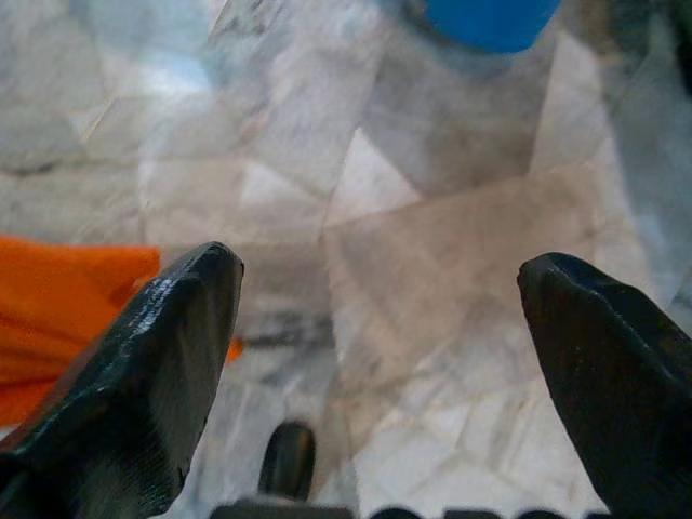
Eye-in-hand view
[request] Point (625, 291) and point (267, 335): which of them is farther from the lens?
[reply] Point (267, 335).
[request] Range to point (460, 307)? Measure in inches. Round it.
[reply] 26 inches.
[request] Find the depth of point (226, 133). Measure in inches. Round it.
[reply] 28 inches.
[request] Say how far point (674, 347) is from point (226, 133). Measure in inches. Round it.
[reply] 28 inches.
